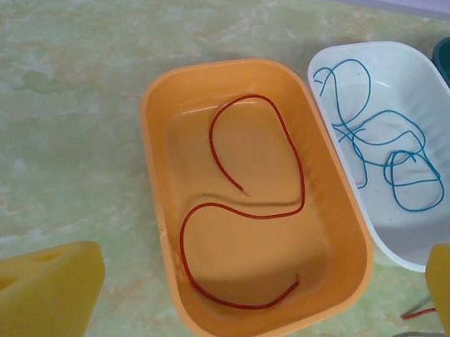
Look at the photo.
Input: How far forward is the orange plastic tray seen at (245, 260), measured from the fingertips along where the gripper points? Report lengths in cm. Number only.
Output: 14.1
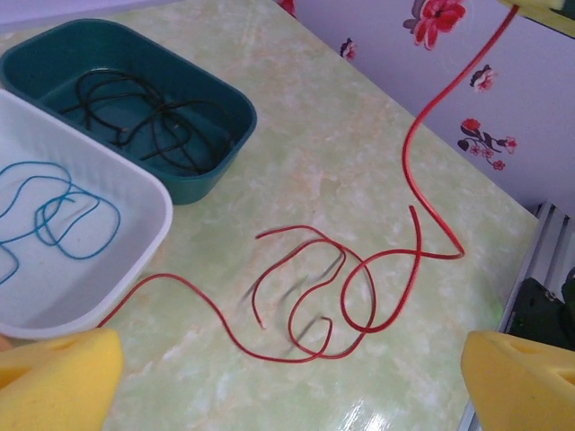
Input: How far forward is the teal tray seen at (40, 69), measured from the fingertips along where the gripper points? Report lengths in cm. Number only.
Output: 33.9
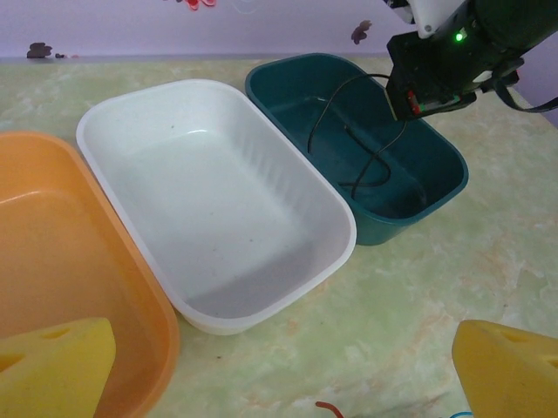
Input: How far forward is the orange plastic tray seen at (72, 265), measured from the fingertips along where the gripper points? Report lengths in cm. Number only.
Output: 14.9
